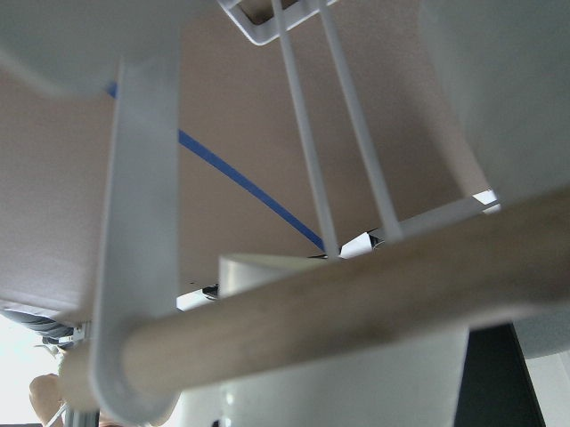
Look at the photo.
Calculate the distance from point [99, 334] to point [322, 132]. Report lengths in millimeters.
=> 238
Estimate the distance from the camera to point [451, 52]. Report lengths in millimeters.
=> 117
Distance, point [451, 52] to point [469, 406], in millimeters?
=> 374
Checking: how far is point [297, 371] from point [17, 107], in millimeters?
=> 235
How far off is point [322, 132] from whoever took this picture, in millimeters?
=> 288
How far is point [297, 371] from where the picture was taken, in millimeters?
=> 92
Report the depth value at point [469, 406]. Report lengths in millimeters.
=> 385
Point [17, 107]: less than 100 millimetres from camera?
=> no
